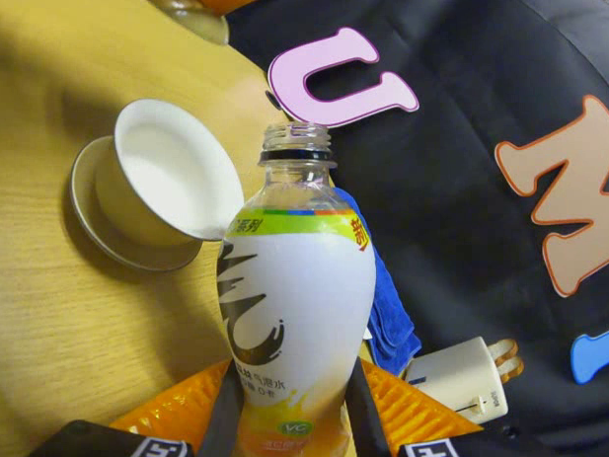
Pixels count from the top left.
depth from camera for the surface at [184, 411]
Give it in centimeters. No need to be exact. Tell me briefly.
The surface at [184, 411] has a depth from the camera of 9 centimeters.
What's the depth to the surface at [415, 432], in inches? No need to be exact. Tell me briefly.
From the viewpoint of this photo, the surface at [415, 432] is 3 inches away.
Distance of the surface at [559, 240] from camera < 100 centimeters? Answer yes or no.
yes
